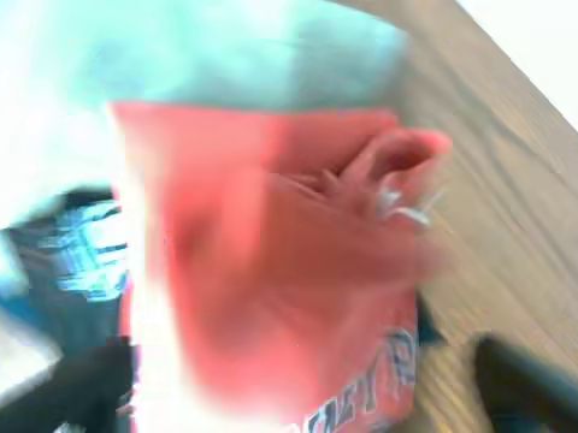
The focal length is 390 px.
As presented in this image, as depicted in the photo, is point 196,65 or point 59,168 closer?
point 59,168

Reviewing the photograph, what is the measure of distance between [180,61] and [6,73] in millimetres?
120

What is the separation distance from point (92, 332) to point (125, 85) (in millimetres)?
181

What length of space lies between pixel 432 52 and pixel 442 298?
24.8 cm

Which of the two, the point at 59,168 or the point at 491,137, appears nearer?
the point at 59,168

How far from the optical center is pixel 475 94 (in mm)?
397

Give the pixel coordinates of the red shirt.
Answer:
(275, 265)

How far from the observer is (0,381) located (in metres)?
0.250

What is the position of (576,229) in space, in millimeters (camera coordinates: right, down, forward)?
(300, 13, 395)

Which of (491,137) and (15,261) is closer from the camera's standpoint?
(15,261)

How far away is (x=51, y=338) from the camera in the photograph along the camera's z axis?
10.13 inches

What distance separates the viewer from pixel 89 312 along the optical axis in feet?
0.857

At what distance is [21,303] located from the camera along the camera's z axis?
255 mm

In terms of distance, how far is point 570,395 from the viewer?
2.45 inches

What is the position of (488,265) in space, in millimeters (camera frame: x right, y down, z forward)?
(188, 46, 361)

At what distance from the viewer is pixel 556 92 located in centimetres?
39.1

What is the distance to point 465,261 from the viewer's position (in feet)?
1.166

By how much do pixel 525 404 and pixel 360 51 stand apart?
1.165ft
